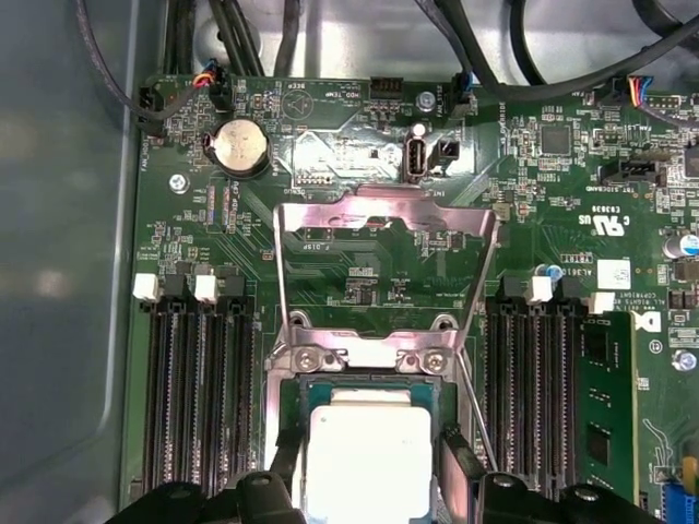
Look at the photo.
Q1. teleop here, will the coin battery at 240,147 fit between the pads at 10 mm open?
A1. No

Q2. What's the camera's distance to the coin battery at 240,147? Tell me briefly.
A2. Roughly 161 mm.

